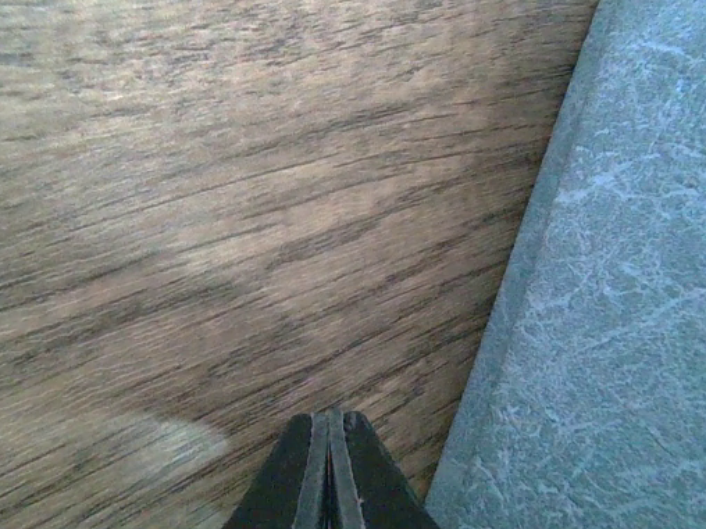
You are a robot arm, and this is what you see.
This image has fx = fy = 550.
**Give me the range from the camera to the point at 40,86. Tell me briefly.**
Somewhere near 0.067 m.

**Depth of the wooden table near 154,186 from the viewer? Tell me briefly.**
Estimated at 0.077 m.

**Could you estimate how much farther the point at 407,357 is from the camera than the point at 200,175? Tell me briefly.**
Roughly 0.029 m farther from the camera.

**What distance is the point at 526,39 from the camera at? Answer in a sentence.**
The depth is 0.118 m.

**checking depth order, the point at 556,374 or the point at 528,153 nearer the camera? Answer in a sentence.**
The point at 556,374 is the nearer one.

